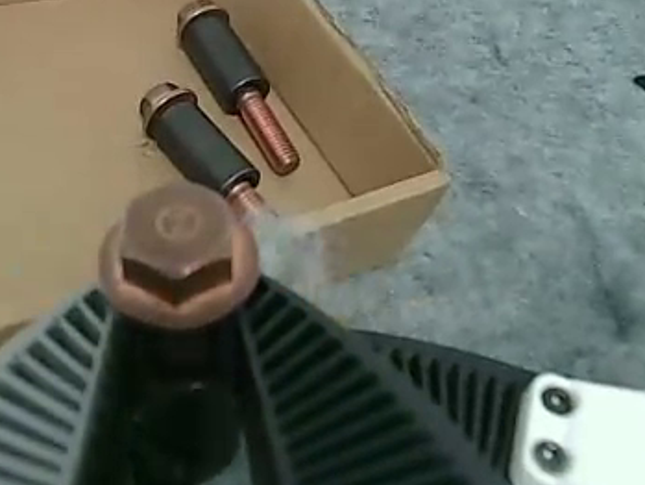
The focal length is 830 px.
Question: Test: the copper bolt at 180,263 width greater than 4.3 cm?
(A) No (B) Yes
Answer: (A)

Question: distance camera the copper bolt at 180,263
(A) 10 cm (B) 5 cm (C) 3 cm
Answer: (A)

